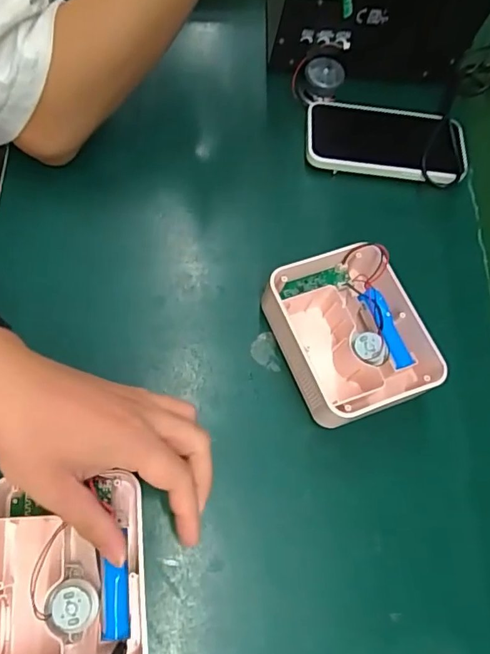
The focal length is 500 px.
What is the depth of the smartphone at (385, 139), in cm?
47.6
